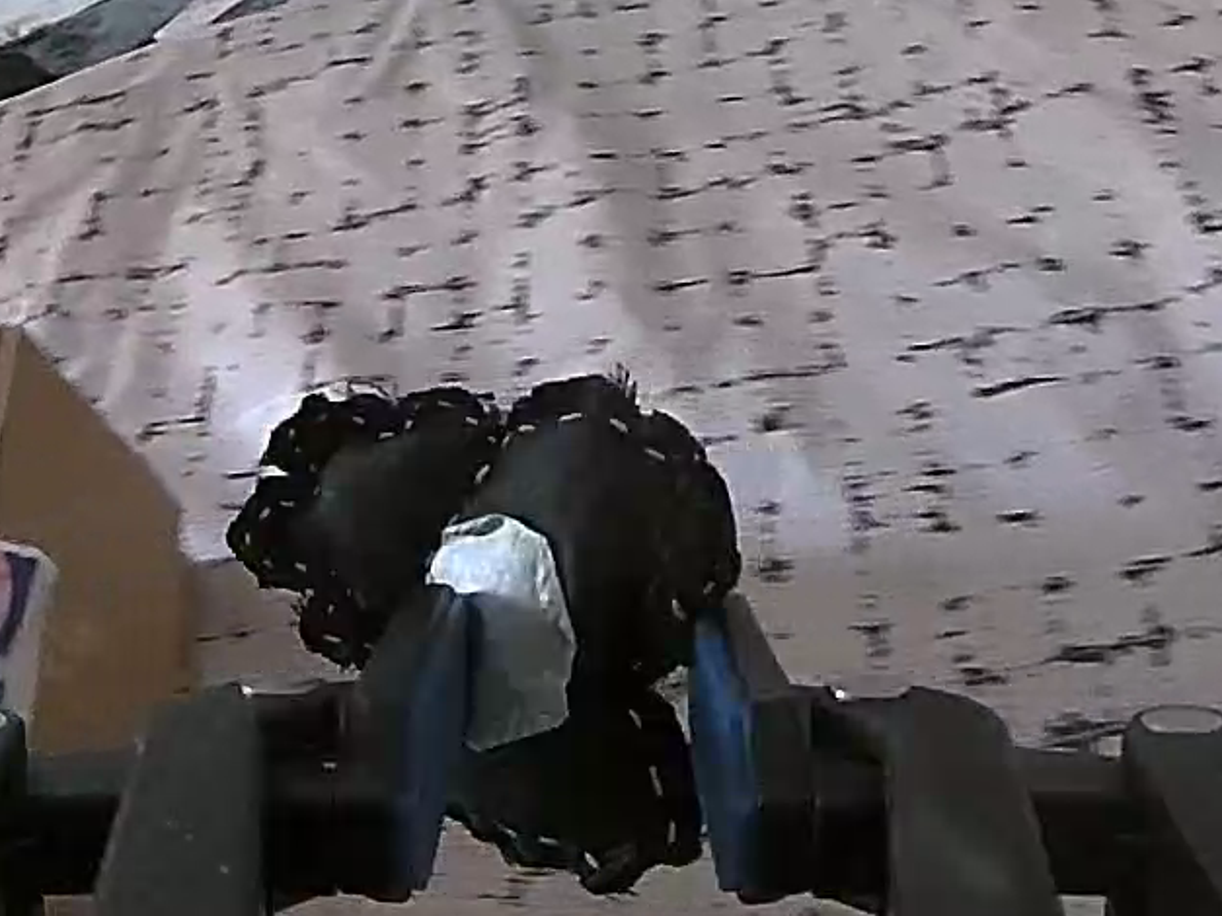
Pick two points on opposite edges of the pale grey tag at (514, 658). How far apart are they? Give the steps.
Actual size ≈ 2.2 cm
Endpoints: (477, 518), (535, 735)
Size in pixels = sqrt((535 - 477)^2 + (735 - 518)^2) = 225 px
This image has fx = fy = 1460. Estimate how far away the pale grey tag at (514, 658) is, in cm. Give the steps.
Depth = focal length * actual size / size in pixels = 1460 * 2.2 / 225 = 14.3 cm
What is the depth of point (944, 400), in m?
0.369
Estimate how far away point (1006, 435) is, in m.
0.355
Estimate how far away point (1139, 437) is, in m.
0.341
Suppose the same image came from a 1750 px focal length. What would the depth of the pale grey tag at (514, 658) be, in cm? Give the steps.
Depth = focal length * actual size / size in pixels = 1750 * 2.2 / 225 = 17.1 cm
